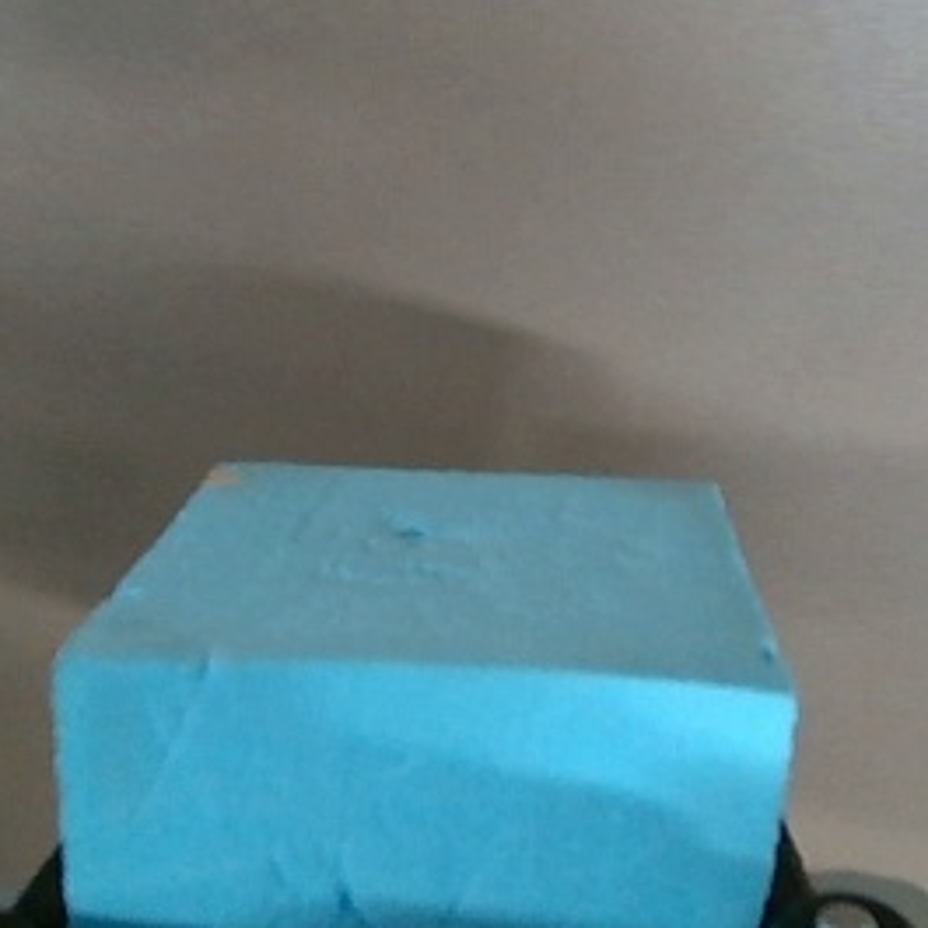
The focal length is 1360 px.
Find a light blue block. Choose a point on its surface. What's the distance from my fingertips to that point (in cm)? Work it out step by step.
Where the fingertips would meet: at (441, 786), depth ≈ 16.4 cm
Light blue block: at (425, 751), depth ≈ 10.9 cm
Forward = object depth - fingertip depth = 10.9 - 16.4 = -5.5 cm
Right of the fingertips ≈ 0.2 cm
Down from the fingertips ≈ -2.3 cm
Distance = sqrt(forward^2 + right^2 + down^2) = sqrt((-5.5)^2 + 0.2^2 + (-2.3)^2) = 6.0 cm
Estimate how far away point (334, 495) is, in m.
0.144
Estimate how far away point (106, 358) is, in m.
0.225
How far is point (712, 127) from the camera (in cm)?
20.7
